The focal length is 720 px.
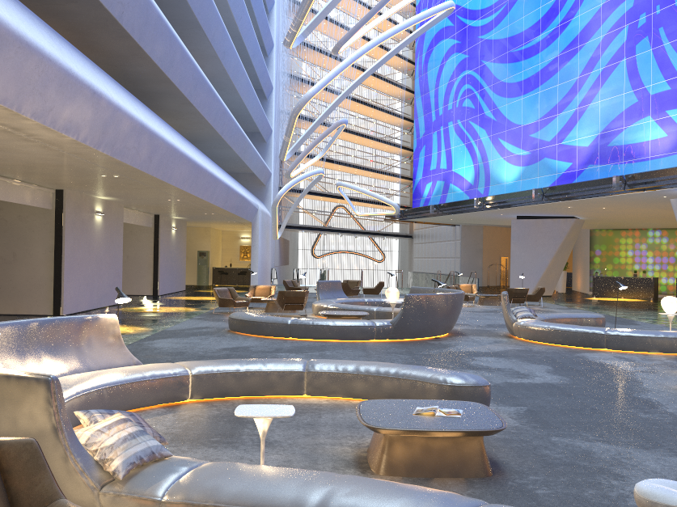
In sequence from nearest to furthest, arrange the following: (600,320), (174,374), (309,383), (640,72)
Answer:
(174,374)
(309,383)
(600,320)
(640,72)

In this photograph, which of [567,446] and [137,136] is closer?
[567,446]

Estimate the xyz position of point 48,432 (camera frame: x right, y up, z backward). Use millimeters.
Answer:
(-1612, -992, -3970)

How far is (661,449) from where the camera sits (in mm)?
6484

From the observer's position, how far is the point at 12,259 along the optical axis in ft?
63.7

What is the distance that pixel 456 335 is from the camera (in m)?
16.3

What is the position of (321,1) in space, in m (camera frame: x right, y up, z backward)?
(-1.23, 18.28, -52.02)

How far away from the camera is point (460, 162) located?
39279mm

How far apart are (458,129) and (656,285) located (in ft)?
42.9

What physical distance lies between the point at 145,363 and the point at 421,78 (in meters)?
36.6

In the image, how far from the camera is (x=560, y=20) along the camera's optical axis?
3081cm

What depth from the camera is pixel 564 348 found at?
14144mm

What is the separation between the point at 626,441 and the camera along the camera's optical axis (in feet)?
22.1

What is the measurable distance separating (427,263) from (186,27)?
38.3 meters

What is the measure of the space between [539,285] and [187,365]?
30402 mm

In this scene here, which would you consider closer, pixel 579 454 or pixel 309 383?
pixel 579 454

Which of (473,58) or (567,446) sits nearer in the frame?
(567,446)

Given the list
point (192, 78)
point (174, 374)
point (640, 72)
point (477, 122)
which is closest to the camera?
point (174, 374)

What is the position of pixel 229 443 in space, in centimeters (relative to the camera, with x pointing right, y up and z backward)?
(-97, -170, -639)

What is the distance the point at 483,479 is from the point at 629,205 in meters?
26.9

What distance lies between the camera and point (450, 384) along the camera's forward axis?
303 inches

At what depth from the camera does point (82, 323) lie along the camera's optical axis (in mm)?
7880

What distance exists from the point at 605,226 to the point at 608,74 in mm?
13468
